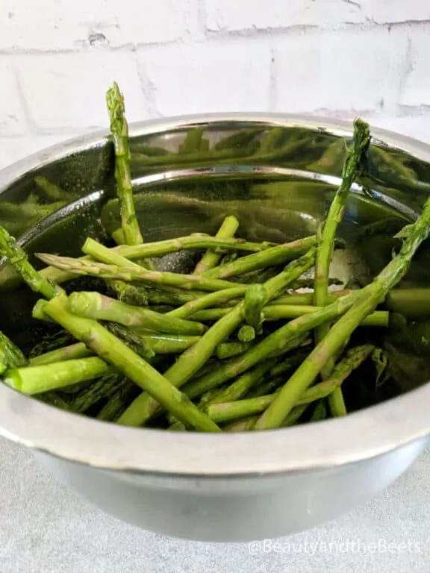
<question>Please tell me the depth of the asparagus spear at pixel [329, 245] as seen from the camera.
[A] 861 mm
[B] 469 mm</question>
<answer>B</answer>
